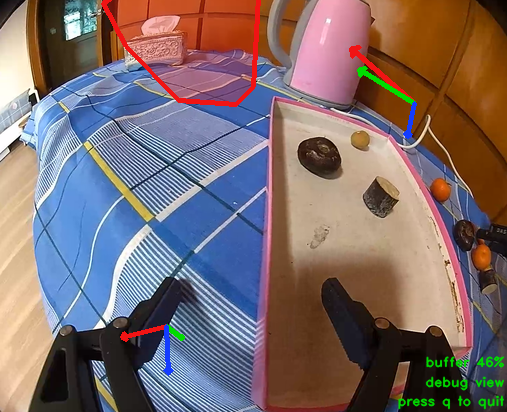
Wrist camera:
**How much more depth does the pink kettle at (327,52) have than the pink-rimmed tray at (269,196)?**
0.140m

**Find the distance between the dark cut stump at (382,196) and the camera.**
0.166m

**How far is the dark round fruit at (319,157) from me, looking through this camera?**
0.181m

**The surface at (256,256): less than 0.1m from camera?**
no

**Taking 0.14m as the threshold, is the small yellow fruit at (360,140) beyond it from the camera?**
yes

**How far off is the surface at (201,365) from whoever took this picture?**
0.090m

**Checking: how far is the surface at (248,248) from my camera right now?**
0.134m

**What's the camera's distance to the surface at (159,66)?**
0.439m

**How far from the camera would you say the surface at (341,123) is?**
0.258m

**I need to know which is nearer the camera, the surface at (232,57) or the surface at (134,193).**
the surface at (134,193)

